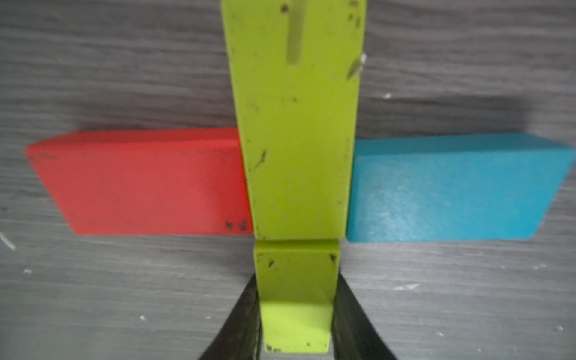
The gripper is lined up with the red block at <140, 183> once it moves 45 millimetres to the left and 59 millimetres up.
From the fingertips, the distance to the blue block at <452, 189> comes to 75 millimetres.
The range from the camera to the red block at <140, 183> is 59 millimetres.
